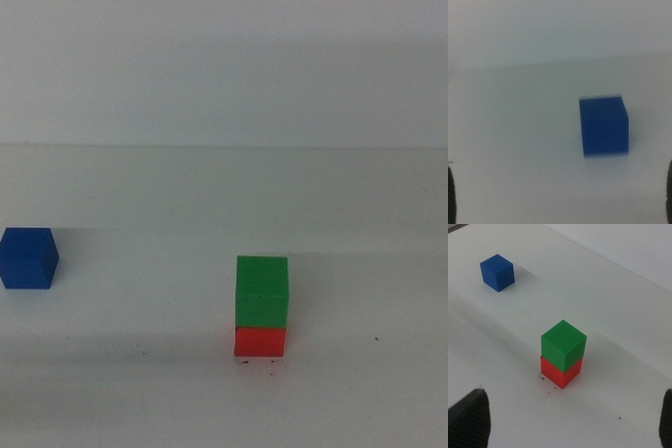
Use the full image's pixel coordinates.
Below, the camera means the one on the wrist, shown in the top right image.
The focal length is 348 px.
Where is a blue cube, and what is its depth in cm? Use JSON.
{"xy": [603, 125], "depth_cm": 37.3}
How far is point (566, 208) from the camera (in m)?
0.340
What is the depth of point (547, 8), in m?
0.586
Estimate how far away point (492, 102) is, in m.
0.536
